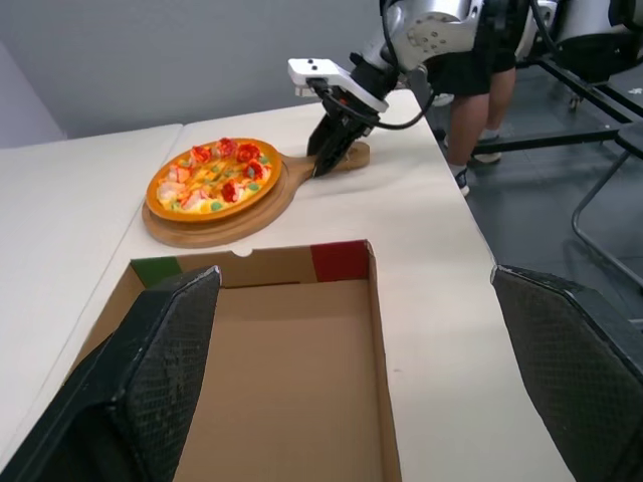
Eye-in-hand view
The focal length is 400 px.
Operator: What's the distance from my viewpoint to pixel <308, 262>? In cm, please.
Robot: 35.0 cm
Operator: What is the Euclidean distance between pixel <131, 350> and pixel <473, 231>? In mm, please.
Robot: 383 mm
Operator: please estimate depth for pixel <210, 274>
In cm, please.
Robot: 9.4 cm
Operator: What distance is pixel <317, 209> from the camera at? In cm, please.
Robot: 46.5 cm
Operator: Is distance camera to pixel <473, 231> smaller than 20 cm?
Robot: Nope
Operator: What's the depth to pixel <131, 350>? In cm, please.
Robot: 6.1 cm
